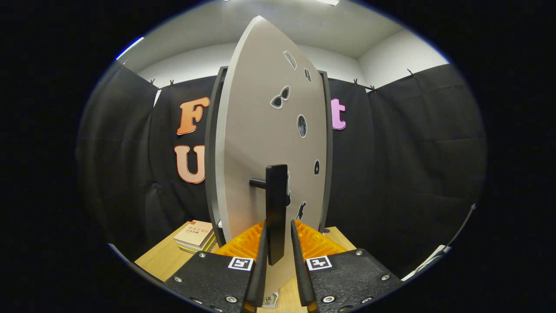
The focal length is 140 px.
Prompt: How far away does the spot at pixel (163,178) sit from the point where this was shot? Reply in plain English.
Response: Estimated at 78.9 centimeters.

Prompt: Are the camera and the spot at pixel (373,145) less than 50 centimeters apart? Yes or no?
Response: no

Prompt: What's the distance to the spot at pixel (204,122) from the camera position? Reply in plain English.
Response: That's 80.3 centimeters.

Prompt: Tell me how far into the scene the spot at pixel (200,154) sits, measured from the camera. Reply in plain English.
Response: Around 81.4 centimeters.

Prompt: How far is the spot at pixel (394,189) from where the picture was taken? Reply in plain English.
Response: Its depth is about 76.2 centimeters.

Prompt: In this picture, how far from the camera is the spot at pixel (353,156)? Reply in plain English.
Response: 94.9 centimeters.

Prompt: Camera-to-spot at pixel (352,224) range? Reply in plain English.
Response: Depth: 96.5 centimeters.

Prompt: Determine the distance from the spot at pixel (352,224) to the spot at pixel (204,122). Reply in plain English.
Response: It's about 140.9 centimeters.

